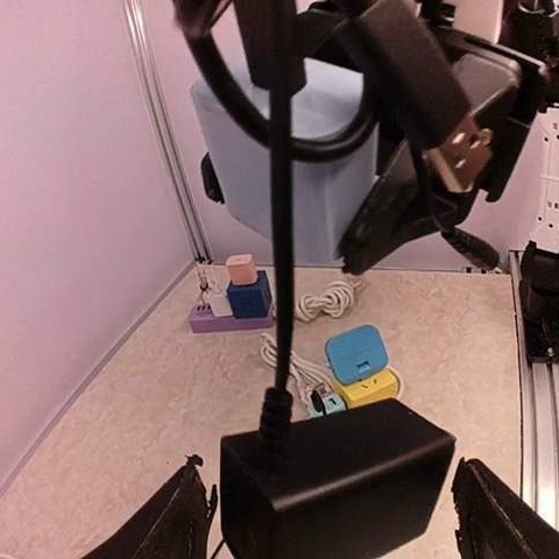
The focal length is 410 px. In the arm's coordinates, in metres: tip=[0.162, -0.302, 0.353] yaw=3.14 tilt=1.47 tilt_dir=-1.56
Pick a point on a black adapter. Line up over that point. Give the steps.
Black adapter: pixel (353, 494)
Going straight down, the gripper lands at: (330, 483)
Error right in the picture ≈ 0.007 m
Error up in the picture ≈ -0.012 m
Picture right, in the arm's axes = (cos(yaw), sin(yaw)) = (cos(3.14), sin(3.14)) = (-1.000, 0.002)
Picture up, in the arm's axes = (-sin(yaw), cos(yaw)) = (-0.002, -1.000)
Move = error right * picture right + error up * picture up = 0.007 * (-1.000, 0.002) + (-0.012) * (-0.002, -1.000) = (-0.007, 0.012) m
New position = tip + move = (0.162, -0.302) + (-0.007, 0.012) = (0.155, -0.290) m
Distance to move = sqrt((-0.007)^2 + 0.012^2) = 0.014 m
Already lined up (within 0.02 m)? 0.014 < 0.02, so yes
